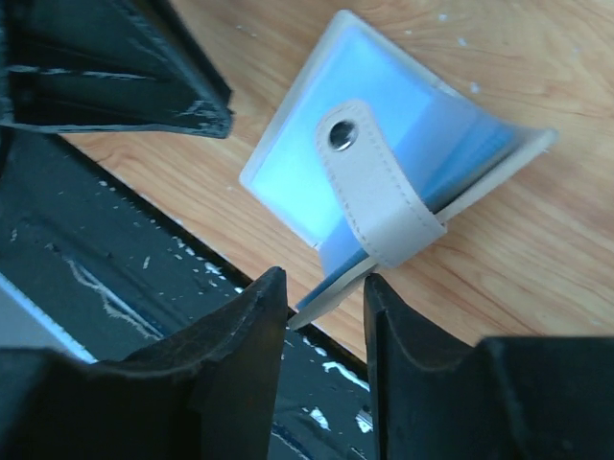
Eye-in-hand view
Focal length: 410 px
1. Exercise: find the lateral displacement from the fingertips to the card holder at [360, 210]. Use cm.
Right by 1.2 cm
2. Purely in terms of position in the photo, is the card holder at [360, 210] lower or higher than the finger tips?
Higher
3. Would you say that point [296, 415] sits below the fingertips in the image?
Yes
